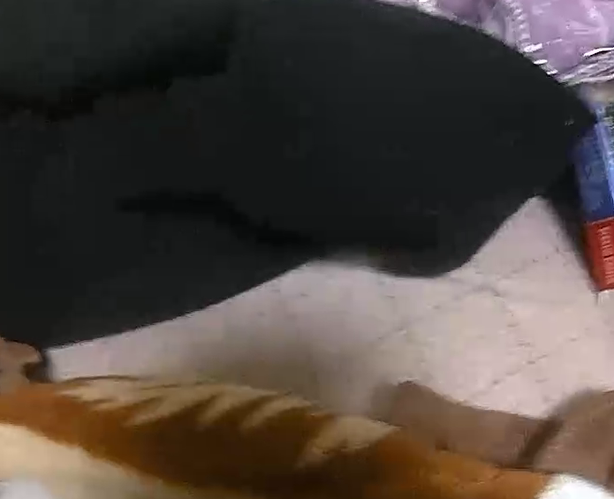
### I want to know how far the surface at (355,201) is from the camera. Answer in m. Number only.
0.146

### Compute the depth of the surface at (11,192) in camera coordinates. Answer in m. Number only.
0.177

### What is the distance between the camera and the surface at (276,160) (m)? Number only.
0.143

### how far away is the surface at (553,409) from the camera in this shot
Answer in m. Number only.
0.130

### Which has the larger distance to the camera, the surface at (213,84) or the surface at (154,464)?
surface at (213,84)

